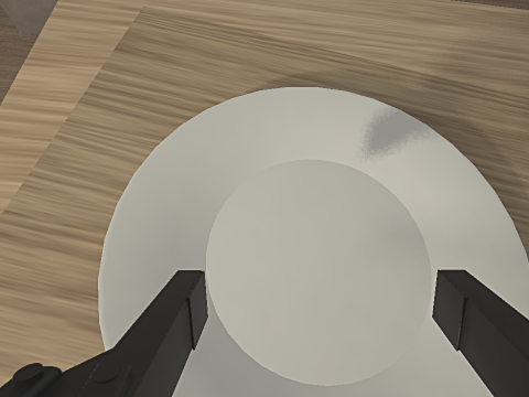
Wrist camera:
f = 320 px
(1) Which vertical adjustment, up or down in the camera picture, aims the jaws straight at the surface at (387,390)?
Solution: Down
(2) fingertips to the plate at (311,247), forward component along the gripper's axis only? A rough figure will do.
Solution: ~86 mm
(3) Where does the surface at (387,390) sit, left or right, with respect to the gripper?
Solution: Right
(4) What is the projected distance from the fingertips to the surface at (387,390) along the approach direction? A rough figure will do.
Solution: ~38 mm
(5) am I lined up on the plate to within 30 mm
Solution: Yes
(6) what depth is the surface at (322,22) at
A rough figure will do.
Solution: ~299 mm
(7) Looking down the gripper's axis, how far ahead of the tips is the surface at (311,60)? A rough figure will do.
Solution: ~199 mm
(8) Up or down from the gripper's aim in the wrist cam: how far to the surface at (322,22)? A rough figure will do.
Solution: Up 144 mm
